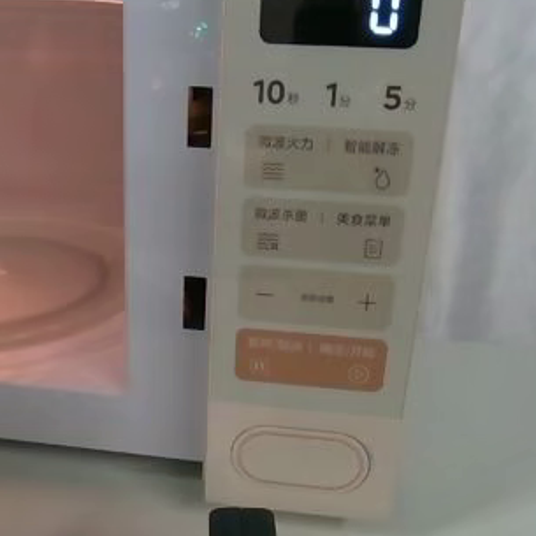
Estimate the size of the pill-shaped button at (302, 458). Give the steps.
Actual span ~ 5.8 cm
Opposite edges: (230, 451), (370, 465)
Span in the image = sqrt((370 - 230)**2 + (465 - 451)**2) = 141 px
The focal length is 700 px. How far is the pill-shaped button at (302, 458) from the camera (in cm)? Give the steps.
Depth = focal length * actual span / span in the image = 700 * 5.8 / 141 = 28.8 cm
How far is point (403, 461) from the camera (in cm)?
36.2
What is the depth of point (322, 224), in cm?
25.4
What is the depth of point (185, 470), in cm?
34.5
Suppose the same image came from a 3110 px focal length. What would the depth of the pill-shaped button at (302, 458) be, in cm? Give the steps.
Depth = focal length * actual span / span in the image = 3110 * 5.8 / 141 = 127.9 cm
